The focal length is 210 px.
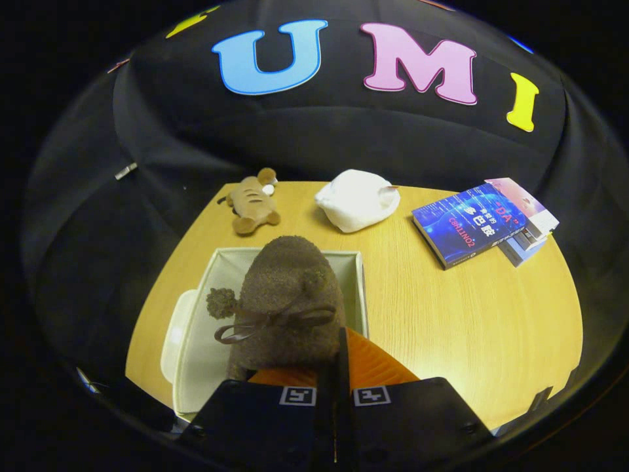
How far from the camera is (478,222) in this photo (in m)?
0.374

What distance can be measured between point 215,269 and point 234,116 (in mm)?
584

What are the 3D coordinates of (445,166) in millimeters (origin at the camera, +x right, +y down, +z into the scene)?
(426, -274, 585)

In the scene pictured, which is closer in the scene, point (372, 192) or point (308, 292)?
point (308, 292)

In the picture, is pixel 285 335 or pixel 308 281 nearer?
pixel 285 335

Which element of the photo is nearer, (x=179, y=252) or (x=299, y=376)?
(x=299, y=376)

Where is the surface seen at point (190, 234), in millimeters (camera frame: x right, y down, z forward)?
(-370, -9, 568)

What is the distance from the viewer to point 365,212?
0.422 metres

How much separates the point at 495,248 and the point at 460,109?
0.475 metres

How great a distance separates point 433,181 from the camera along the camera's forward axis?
2.097 feet

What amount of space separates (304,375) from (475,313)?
1.241 ft

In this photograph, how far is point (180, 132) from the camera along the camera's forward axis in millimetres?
603

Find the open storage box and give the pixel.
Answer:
(198,340)

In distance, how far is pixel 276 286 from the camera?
0.144 meters

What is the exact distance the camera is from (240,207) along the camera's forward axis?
51.5 centimetres

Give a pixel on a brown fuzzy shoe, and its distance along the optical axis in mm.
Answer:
(291, 295), 139 mm

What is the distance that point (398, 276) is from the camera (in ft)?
1.259

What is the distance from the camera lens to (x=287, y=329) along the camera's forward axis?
118mm

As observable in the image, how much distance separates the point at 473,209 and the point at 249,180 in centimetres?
60.5
